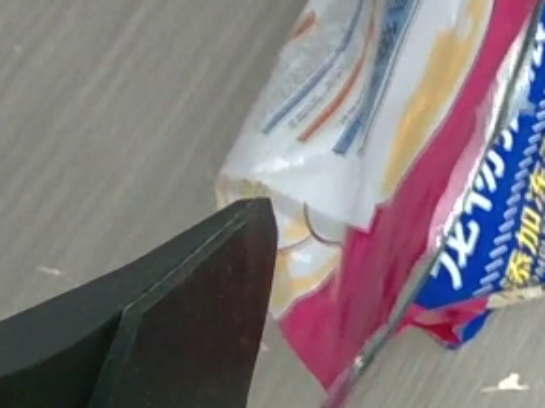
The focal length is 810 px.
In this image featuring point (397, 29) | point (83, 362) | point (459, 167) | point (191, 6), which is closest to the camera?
point (83, 362)

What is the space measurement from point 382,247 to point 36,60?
14.50 inches

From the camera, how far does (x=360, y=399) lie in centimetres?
42.8

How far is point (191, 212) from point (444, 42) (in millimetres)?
313

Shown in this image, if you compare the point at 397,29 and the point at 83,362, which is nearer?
the point at 83,362

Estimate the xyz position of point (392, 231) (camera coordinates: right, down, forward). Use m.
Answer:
(0.023, 0.005, 0.154)

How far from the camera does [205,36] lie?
467mm

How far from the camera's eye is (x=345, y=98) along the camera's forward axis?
0.230 metres

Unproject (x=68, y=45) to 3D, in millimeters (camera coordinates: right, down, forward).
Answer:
(-110, -89, 480)

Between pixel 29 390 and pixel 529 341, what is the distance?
14.71 inches

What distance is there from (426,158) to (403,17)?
0.046 m

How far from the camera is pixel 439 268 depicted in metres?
0.219

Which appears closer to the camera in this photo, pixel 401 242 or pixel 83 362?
pixel 83 362

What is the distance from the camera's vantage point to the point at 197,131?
46.1 cm

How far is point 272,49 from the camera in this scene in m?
0.458

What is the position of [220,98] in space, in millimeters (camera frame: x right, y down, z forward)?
(-27, -58, 461)

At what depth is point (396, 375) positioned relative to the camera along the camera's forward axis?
1.396ft

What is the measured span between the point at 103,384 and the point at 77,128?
39.9cm

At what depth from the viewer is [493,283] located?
233 mm

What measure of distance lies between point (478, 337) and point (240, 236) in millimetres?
312

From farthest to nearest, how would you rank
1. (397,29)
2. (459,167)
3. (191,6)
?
(191,6) → (397,29) → (459,167)

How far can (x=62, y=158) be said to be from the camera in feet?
1.552

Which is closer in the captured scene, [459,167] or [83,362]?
[83,362]
